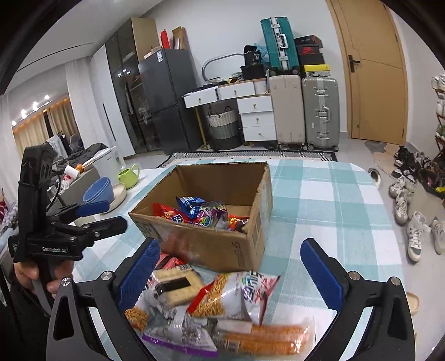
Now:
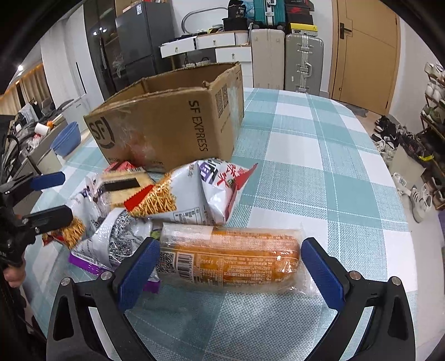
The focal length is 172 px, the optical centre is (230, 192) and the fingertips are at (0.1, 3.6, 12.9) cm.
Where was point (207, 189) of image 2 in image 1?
[248, 305]
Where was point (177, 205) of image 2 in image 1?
[226, 311]
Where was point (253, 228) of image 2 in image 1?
[278, 324]
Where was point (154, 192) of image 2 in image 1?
[209, 303]
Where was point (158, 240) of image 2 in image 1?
[214, 331]
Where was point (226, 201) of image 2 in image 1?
[260, 311]
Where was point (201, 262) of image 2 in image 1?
[243, 346]
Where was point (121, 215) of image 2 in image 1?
[186, 318]
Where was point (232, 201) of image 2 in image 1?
[265, 309]
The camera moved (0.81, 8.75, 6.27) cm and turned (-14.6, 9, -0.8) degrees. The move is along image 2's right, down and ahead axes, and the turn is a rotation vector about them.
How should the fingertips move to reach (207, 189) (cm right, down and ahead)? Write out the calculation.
Same point in image 1: (248, 305)
Lens distortion: too large to triangulate
Estimated depth ≈ 13.2 cm
Right of the camera = (x - centre x) · depth / focal length = (207 - 230) · 13.2 / 172 = -1.8 cm
Down from the camera = (y - centre y) · depth / focal length = (189 - 192) · 13.2 / 172 = -0.2 cm
Offset = (right, down, depth) - fingertips = (-1.8, -0.2, 13.2) - (0.1, 3.6, 12.9) = (-1.9, -3.8, 0.3) cm
If I closed now, would that point be between the fingertips? no
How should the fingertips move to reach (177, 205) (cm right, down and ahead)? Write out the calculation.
Same point in image 1: (226, 311)
Lens distortion: too large to triangulate
Estimated depth ≈ 13.8 cm
Right of the camera ≈ -4.4 cm
Down from the camera ≈ 1.1 cm
Offset = (right, down, depth) - fingertips = (-4.4, 1.1, 13.8) - (0.1, 3.6, 12.9) = (-4.5, -2.5, 0.9) cm
If I closed now, would that point be between the fingertips? no
